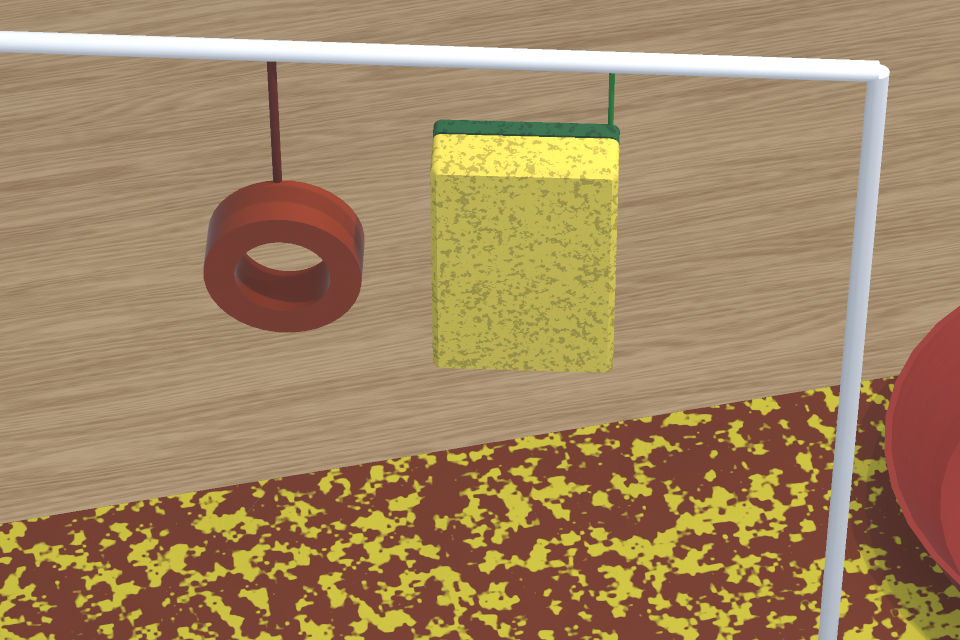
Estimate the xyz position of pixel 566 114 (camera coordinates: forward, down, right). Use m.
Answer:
(3.195, -0.162, 0.068)

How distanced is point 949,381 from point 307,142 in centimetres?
144.9

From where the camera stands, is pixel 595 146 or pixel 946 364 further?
pixel 946 364

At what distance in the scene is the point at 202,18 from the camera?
327.7cm

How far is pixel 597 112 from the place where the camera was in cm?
319.7

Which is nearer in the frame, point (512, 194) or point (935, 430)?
point (512, 194)

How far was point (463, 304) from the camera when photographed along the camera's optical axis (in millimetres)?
1346

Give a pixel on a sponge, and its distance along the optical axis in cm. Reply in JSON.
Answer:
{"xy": [524, 245], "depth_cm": 132.6}

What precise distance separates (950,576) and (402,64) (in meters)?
0.47

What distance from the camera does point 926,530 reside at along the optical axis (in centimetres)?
170.7

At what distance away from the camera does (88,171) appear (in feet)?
10.34

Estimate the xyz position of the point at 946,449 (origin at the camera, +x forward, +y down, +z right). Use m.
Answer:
(1.770, 0.057, 0.204)

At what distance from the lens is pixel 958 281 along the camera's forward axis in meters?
3.06

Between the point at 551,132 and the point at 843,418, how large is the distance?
0.17m

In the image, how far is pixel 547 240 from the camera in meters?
1.32

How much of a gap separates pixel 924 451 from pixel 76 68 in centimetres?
159.0

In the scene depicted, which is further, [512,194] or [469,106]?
[469,106]

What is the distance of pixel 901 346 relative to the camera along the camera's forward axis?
9.888 ft
